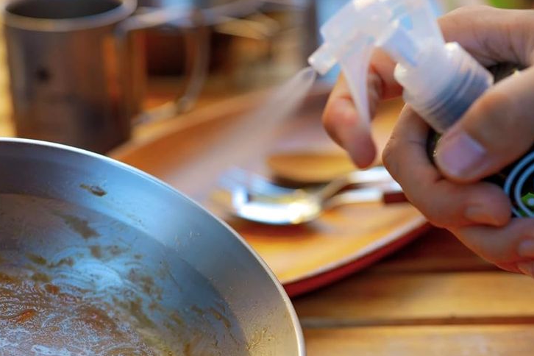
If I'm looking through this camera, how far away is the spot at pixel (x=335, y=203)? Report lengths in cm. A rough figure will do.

78

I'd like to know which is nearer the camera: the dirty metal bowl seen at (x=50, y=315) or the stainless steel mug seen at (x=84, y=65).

dirty metal bowl

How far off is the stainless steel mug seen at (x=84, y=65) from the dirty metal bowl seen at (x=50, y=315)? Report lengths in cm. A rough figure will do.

28

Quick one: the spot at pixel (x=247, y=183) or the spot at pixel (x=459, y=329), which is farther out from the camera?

spot at pixel (x=247, y=183)

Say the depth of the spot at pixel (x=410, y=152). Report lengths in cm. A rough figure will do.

57

